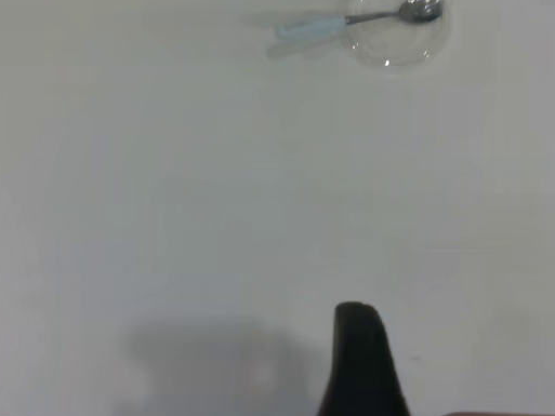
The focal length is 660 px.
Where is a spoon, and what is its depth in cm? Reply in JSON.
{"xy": [423, 8], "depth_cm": 54.1}
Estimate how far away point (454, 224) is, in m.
0.506
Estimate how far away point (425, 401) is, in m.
0.478
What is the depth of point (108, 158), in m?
0.520
